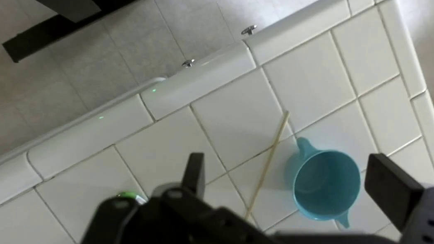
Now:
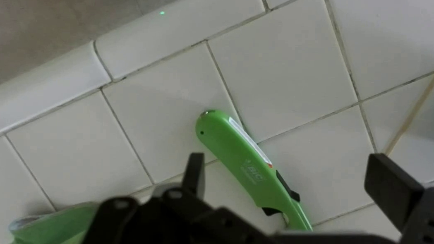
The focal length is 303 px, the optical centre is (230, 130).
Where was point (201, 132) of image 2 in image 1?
hidden
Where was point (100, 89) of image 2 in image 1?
[34, 187]
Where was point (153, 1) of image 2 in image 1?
[79, 68]
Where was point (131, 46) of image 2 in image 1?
[57, 154]
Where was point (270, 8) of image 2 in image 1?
[156, 119]
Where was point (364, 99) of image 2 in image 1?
[229, 170]
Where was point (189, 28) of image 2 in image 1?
[100, 138]
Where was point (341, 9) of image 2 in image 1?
[203, 116]
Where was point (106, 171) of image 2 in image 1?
out of view
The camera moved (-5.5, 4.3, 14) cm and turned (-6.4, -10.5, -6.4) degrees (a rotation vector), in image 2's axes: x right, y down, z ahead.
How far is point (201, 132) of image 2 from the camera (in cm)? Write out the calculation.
Same point in image 1: hidden, so can't triangulate
Depth by eye: about 28.3 cm
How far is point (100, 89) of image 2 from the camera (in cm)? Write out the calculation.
Same point in image 1: (34, 187)
Lens distortion: small
Corrected for the turn = (34, 187) rotated by (6.4, 10.5, 6.4) degrees = (104, 132)
Shift in y = 132 - 89 = 43 px
Pixels from centre = 132 - 130 = 2 px
Depth = (focal length * move down - pixels from centre * move ahead) / shift = (303 * 4.3 - 2 * 14) / 43 = (1302.9 - 28) / 43 = 1274.9 / 43 = 29.6 cm
